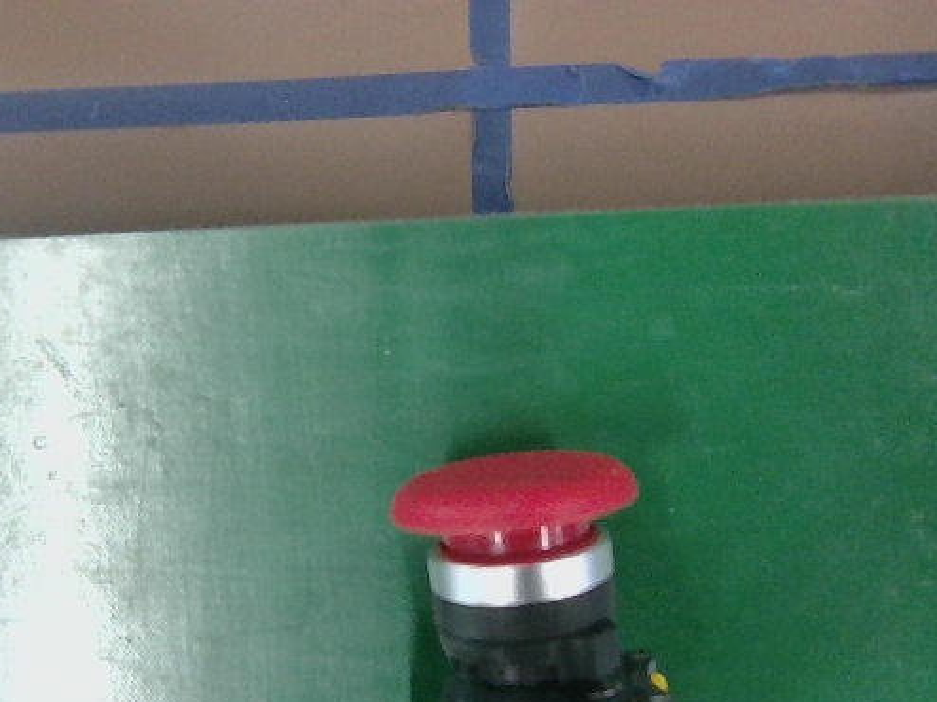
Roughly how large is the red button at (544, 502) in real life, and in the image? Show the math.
True span: about 4.1 cm
Endpoints: (393, 514), (637, 496)
Span in the image = sqrt((637 - 393)^2 + (514 - 496)^2) = 245 px
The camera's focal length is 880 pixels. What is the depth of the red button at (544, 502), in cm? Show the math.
Depth = focal length * true span / span in the image = 880 * 4.1 / 245 = 14.7 cm
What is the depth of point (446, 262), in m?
0.16
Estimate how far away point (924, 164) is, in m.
0.22
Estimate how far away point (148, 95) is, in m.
0.22
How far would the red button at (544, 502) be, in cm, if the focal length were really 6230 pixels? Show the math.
Depth = focal length * true span / span in the image = 6230 * 4.1 / 245 = 104.3 cm
